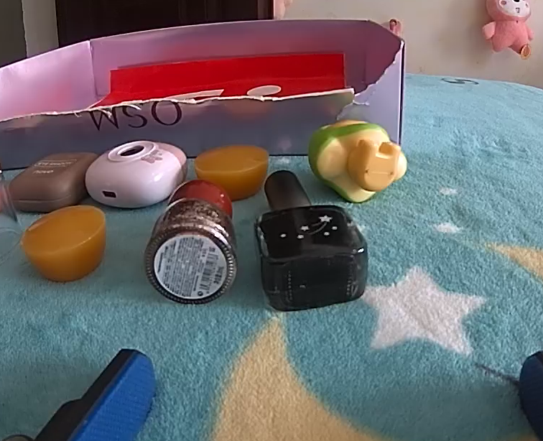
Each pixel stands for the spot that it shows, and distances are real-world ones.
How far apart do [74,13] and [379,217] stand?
1.448m

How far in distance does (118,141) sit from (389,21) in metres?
1.211

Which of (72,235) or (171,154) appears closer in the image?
(72,235)

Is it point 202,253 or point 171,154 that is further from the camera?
point 171,154

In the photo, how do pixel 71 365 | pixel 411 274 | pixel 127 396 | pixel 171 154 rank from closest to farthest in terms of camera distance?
pixel 127 396
pixel 71 365
pixel 411 274
pixel 171 154

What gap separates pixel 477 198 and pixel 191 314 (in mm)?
144

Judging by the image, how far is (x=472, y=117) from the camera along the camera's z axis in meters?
0.320

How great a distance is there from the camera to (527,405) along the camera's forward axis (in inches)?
3.51

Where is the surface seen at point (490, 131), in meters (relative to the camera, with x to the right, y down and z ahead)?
(0.157, -0.066, 0.286)

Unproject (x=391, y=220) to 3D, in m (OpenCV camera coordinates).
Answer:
(0.051, 0.000, 0.184)

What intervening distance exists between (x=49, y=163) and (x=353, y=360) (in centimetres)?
20.1

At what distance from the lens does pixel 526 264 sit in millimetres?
145

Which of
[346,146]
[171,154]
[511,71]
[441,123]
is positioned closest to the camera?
[346,146]

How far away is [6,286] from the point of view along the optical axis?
0.519 feet

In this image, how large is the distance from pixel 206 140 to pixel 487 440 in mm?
211

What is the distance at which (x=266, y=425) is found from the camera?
100 millimetres

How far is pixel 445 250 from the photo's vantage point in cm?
16.0

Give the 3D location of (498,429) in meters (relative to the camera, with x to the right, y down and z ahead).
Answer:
(0.054, 0.052, 0.089)

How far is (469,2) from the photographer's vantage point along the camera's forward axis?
1.148 metres

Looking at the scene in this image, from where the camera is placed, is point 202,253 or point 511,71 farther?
point 511,71

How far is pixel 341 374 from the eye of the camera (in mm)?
112

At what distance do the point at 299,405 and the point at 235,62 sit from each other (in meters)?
0.387

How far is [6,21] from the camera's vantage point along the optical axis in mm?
3353
